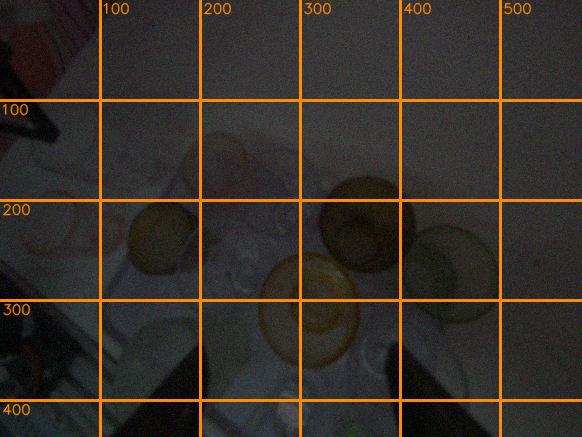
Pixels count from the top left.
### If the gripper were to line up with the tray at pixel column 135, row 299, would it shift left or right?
left

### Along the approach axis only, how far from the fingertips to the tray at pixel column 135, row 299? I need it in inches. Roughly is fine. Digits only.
7

